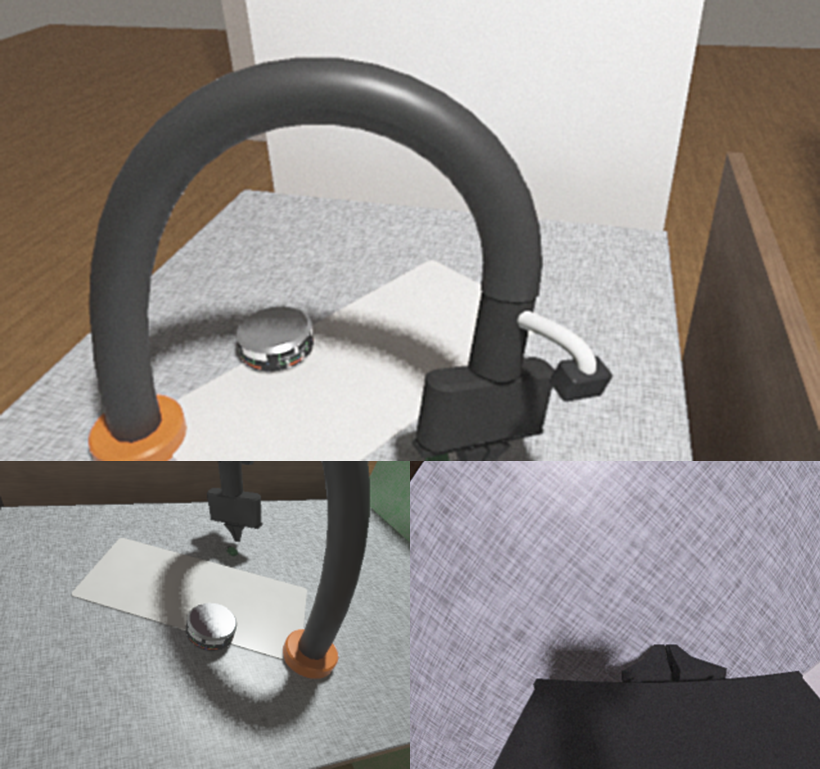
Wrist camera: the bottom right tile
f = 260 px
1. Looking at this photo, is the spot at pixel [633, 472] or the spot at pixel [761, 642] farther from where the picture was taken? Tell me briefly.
The farther one is the spot at pixel [761, 642].
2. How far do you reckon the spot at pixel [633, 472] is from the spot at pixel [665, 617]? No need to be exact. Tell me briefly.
It's about 9 cm.
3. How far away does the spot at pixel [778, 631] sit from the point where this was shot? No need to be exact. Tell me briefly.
Approximately 18 cm.
